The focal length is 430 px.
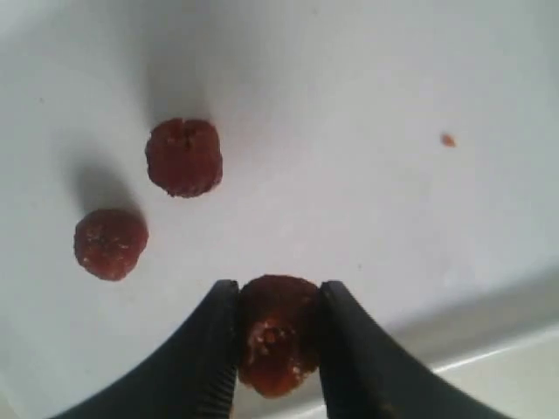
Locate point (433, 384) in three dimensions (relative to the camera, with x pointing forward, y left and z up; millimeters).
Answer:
(71, -25, -31)

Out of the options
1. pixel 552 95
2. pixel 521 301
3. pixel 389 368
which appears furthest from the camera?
pixel 521 301

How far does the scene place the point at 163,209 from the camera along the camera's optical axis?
0.17 meters

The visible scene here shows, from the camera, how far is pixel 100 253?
15.4 cm

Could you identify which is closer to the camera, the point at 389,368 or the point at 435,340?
the point at 389,368

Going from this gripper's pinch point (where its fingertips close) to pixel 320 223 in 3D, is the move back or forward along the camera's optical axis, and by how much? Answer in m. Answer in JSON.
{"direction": "forward", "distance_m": 0.043}

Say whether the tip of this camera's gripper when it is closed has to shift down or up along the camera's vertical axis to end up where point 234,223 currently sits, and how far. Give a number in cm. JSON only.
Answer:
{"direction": "up", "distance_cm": 2.0}

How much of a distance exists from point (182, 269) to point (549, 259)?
0.14 metres

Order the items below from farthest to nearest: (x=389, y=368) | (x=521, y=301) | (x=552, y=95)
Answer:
(x=521, y=301) > (x=552, y=95) > (x=389, y=368)

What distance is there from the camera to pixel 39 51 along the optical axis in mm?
153

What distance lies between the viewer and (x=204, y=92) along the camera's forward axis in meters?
0.15

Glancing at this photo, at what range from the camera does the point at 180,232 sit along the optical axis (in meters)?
0.17

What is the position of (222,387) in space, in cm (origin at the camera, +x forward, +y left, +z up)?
(9.2, 1.2, -4.2)

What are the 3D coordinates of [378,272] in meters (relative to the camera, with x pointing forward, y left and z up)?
(0.166, -0.039, -0.031)

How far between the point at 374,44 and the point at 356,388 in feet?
0.36

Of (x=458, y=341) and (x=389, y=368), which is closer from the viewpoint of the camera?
(x=389, y=368)

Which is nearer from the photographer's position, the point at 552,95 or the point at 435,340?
the point at 552,95

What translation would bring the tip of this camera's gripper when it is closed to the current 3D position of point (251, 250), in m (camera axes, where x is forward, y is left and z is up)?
(0.048, 0.010, 0.009)

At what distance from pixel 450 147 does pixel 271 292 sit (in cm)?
8.6

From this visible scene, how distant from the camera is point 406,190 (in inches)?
6.17

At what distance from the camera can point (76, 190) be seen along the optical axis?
0.549 ft

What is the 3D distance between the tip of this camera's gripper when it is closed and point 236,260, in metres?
0.05

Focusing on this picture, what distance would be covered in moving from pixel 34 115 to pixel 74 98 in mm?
18

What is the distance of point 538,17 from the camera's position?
0.449 ft

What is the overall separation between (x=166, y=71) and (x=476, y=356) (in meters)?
0.16

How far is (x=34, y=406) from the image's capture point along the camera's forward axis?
0.647 feet

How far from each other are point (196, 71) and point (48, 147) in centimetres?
6.5
